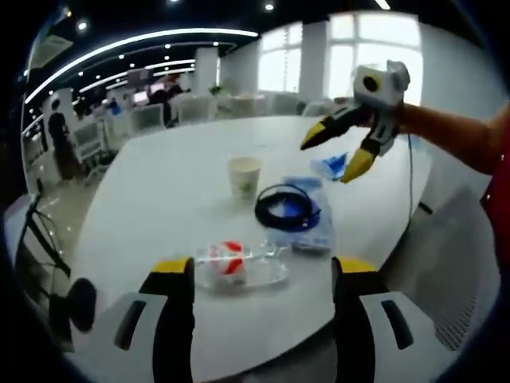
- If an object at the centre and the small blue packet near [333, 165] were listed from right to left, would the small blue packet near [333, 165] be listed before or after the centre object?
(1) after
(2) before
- (2)
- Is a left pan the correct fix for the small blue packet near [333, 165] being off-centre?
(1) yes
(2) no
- (2)
